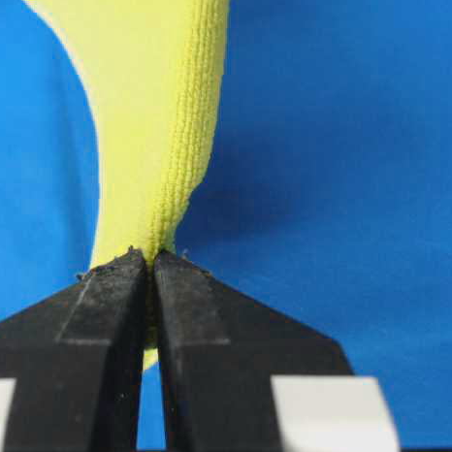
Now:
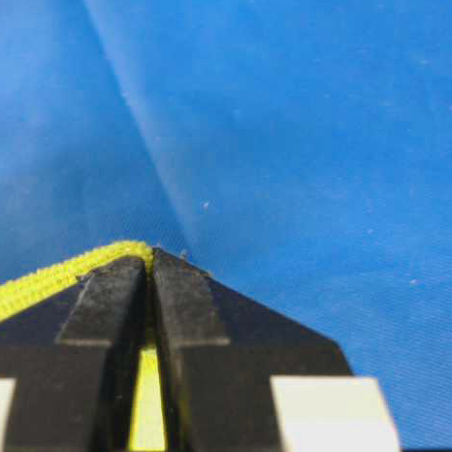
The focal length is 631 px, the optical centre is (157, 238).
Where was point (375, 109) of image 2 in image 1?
out of view
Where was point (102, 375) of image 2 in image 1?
on the gripper
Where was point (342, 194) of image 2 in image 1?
out of view
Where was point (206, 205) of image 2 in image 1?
out of view
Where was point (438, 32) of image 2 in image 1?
out of view
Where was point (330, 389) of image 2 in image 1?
on the gripper
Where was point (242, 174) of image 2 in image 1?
out of view
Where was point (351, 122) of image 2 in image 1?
out of view
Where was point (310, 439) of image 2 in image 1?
on the gripper
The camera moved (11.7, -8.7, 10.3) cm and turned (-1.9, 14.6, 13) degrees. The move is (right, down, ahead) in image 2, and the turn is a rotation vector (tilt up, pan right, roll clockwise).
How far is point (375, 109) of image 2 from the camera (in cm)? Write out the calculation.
Same point in image 1: out of view, so can't triangulate
Depth by eye ≈ 28.7 cm
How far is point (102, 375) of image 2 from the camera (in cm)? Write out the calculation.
Same point in image 1: it moves with the camera, so can't triangulate
Depth by eye ≈ 8.5 cm
